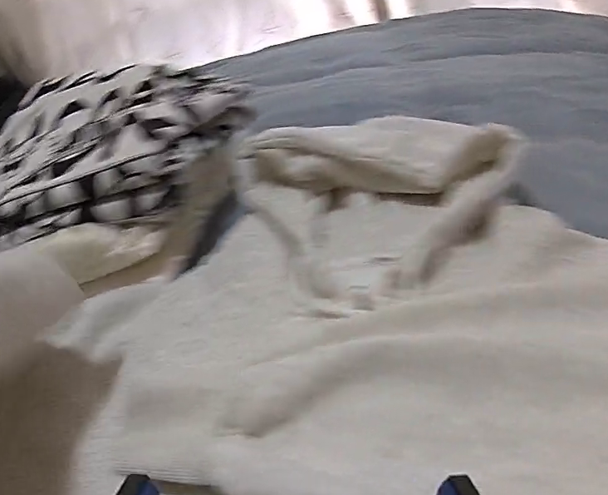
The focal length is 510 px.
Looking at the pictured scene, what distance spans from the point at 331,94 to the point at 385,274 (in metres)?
0.452

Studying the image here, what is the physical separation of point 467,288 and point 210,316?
0.601 feet

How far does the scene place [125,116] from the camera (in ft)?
1.524

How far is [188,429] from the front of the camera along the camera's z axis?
0.868 feet

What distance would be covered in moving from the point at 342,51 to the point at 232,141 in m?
0.562

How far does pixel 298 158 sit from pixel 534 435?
306 mm

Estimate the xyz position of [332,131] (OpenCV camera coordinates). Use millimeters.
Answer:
(26, -107, 459)

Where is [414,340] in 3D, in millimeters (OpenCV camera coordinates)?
(66, 55, 297)

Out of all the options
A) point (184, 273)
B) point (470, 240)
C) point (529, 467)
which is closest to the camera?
point (529, 467)

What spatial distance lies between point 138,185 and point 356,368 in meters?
0.231

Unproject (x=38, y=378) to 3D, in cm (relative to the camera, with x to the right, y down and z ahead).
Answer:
(-20.6, 9.3, 34.6)

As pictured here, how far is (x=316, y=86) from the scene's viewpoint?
2.557 feet

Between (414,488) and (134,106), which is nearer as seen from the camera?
(414,488)

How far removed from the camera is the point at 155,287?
0.405 meters

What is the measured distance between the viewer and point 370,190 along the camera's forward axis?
0.452 metres

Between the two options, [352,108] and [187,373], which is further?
[352,108]

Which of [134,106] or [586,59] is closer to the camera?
[134,106]

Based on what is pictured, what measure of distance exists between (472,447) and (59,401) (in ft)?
0.916

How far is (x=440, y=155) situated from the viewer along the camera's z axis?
434 mm

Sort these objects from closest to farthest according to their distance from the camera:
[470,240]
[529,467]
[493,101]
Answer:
[529,467] < [470,240] < [493,101]

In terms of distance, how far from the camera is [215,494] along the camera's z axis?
0.803ft

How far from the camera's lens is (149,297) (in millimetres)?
399

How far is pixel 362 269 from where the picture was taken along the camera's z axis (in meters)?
0.376
